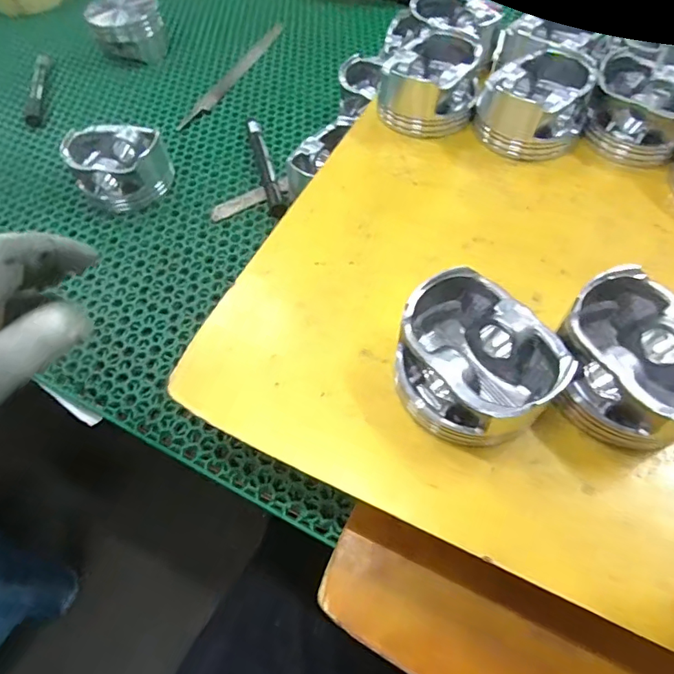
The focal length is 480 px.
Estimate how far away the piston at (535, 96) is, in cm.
40.2
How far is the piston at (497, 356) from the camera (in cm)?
26.3
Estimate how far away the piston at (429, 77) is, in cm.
41.8
